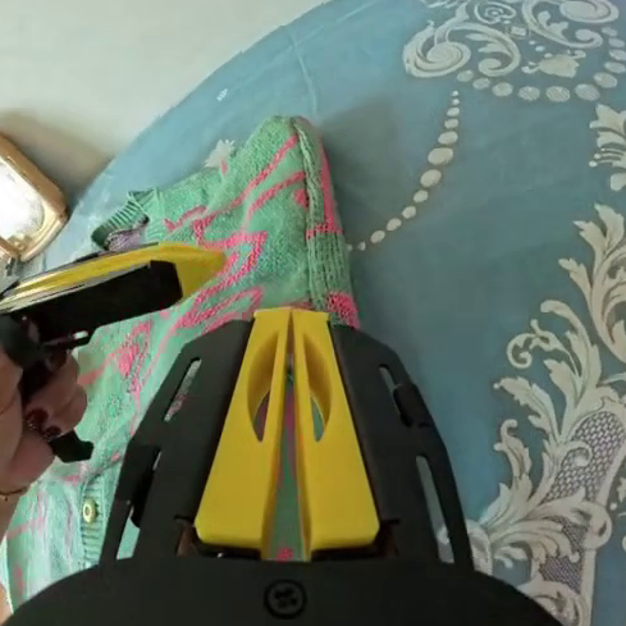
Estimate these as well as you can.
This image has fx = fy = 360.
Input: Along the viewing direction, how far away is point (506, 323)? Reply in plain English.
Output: The depth is 21.3 centimeters.
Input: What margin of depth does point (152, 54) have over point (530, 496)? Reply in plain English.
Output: It's 46.2 centimeters deeper.
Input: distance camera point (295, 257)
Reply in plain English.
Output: It's about 28.6 centimeters away.
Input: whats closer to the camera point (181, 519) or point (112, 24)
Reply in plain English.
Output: Point (181, 519) is in front.
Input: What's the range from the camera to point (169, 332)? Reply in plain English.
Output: Its depth is about 33.4 centimeters.
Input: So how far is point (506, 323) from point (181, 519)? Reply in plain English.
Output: Straight line: 21.7 centimeters.
